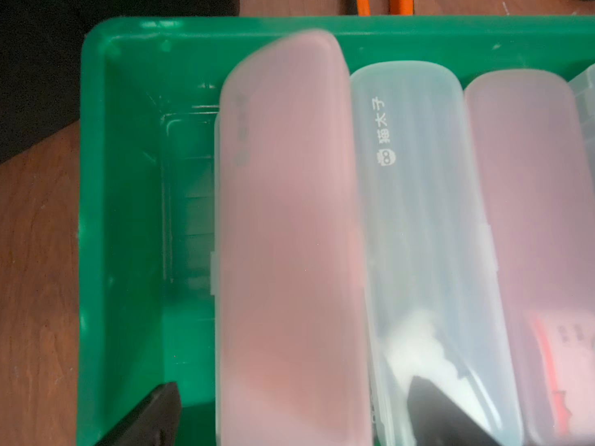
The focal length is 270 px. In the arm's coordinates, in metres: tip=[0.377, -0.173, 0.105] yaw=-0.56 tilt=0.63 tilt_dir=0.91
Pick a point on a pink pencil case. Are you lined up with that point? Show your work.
Pink pencil case: pixel (568, 351)
Where the gripper would land if lowered vertically: (290, 359)
Gap right in the picture ≈ 0.158 m
Gap up in the picture ≈ -0.001 m
Picture right, in the arm's axes = (cos(yaw), sin(yaw)) = (cos(-0.56), sin(-0.56)) = (0.847, -0.531)
Picture up, in the arm's axes = (-sin(yaw), cos(yaw)) = (0.531, 0.847)
Move = gap right × picture right + gap up × picture up = 0.158 × (0.847, -0.531) + (-0.001) × (0.531, 0.847) = (0.133, -0.085) m
New position = tip + move = (0.377, -0.173) + (0.133, -0.085) = (0.510, -0.258) m
Length of the move = √(0.133² + (-0.085)²) = 0.158 m
Lined up (within 0.02 m)? 0.158 ≥ 0.02, so no
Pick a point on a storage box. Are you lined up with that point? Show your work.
Storage box: pixel (156, 64)
Where the gripper would land if lowered vertically: (290, 359)
Gap right in the picture ≈ -0.073 m
Gap up in the picture ≈ 0.144 m
Picture right, in the arm's axes = (cos(yaw), sin(yaw)) = (cos(-0.56), sin(-0.56)) = (0.847, -0.531)
Picture up, in the arm's axes = (-sin(yaw), cos(yaw)) = (0.531, 0.847)
Move = gap right × picture right + gap up × picture up = -0.073 × (0.847, -0.531) + 0.144 × (0.531, 0.847) = (0.015, 0.161) m
New position = tip + move = (0.377, -0.173) + (0.015, 0.161) = (0.392, -0.012) m
Length of the move = √(0.015² + 0.161²) = 0.162 m
Lined up (within 0.02 m)? 0.162 ≥ 0.02, so no
